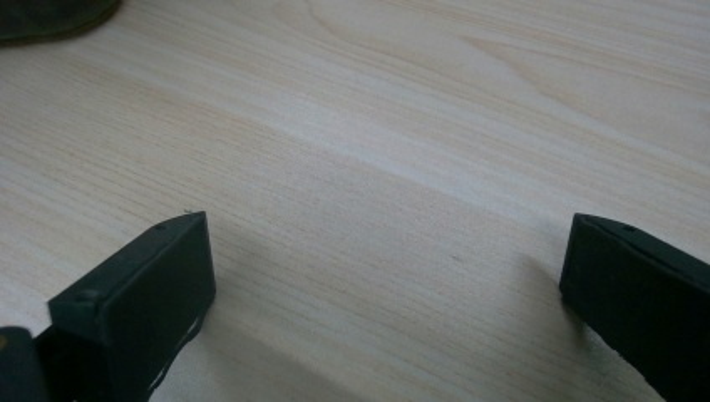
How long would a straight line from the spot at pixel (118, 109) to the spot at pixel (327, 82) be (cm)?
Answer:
It comes to 7.5 cm.
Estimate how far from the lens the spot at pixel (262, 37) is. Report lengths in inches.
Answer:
Its depth is about 5.7 in.
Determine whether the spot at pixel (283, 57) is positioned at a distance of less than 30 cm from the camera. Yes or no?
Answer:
Yes.
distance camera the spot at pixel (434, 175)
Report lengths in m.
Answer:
I'd estimate 0.116 m.
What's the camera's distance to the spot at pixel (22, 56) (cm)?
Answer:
That's 14.0 cm.
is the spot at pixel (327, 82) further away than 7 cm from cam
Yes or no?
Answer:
Yes.
